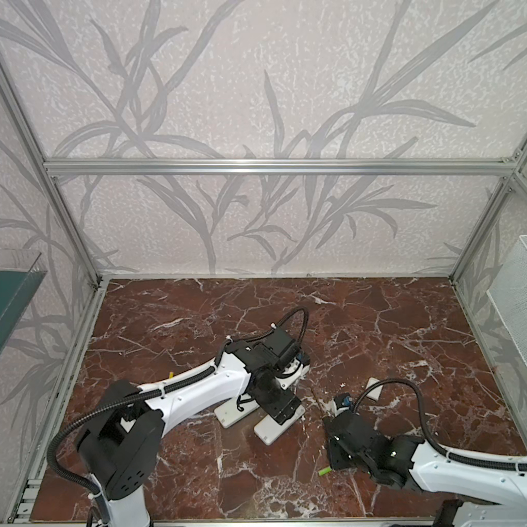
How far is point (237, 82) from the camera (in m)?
0.84
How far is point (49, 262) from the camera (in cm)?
104.7
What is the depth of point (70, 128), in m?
0.91
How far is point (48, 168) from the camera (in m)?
0.96
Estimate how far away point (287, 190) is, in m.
1.06
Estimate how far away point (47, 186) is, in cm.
99.0
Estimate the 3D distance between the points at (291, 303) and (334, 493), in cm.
55.9
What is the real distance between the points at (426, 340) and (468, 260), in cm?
32.3
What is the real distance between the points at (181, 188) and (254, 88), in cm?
32.3
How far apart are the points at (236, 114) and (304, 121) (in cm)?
16.3
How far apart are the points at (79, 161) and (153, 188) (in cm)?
19.0
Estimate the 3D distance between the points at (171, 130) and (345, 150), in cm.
43.7
